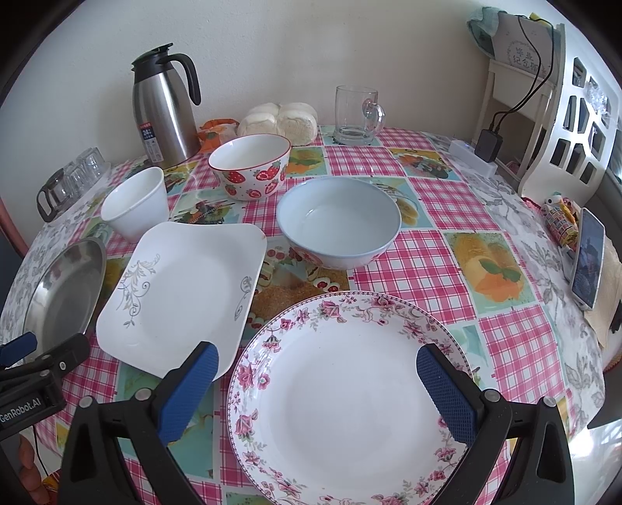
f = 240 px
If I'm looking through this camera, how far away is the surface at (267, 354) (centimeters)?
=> 17.2 centimeters
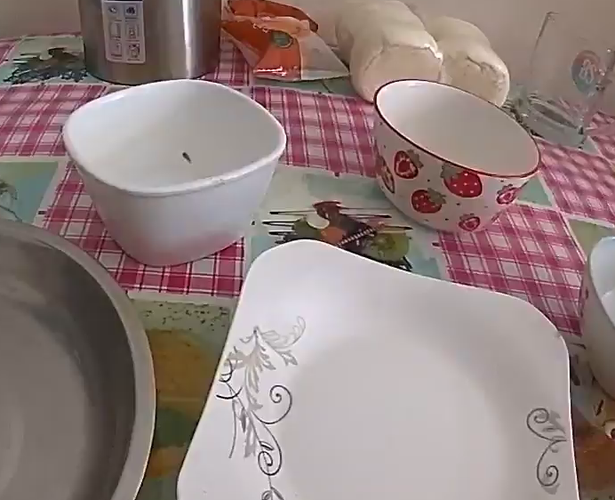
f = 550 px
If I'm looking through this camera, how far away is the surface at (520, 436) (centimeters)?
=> 23.8 centimeters
